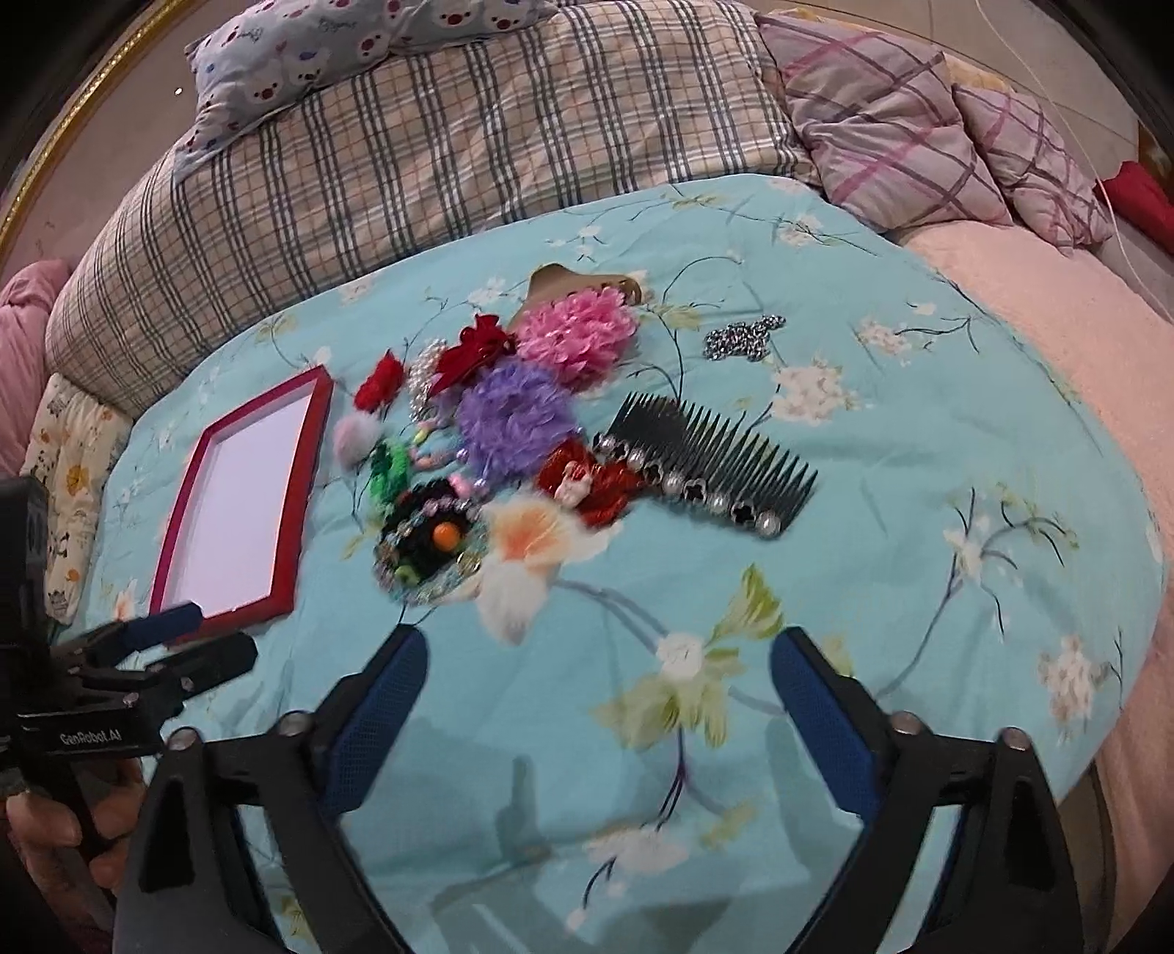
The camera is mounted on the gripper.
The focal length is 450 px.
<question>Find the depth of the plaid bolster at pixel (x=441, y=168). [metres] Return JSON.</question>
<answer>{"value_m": 0.445}</answer>
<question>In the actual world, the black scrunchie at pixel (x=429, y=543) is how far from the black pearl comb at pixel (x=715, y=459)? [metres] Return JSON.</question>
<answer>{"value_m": 0.157}</answer>
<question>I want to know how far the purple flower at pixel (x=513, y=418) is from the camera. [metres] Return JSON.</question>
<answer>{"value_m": 0.258}</answer>
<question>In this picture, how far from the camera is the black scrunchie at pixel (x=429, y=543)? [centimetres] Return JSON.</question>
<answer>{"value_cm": 23.3}</answer>
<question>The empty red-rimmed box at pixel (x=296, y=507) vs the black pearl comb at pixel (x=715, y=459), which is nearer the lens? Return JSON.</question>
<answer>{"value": "black pearl comb"}</answer>
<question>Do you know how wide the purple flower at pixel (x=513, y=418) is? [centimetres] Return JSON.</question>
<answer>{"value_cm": 7.4}</answer>
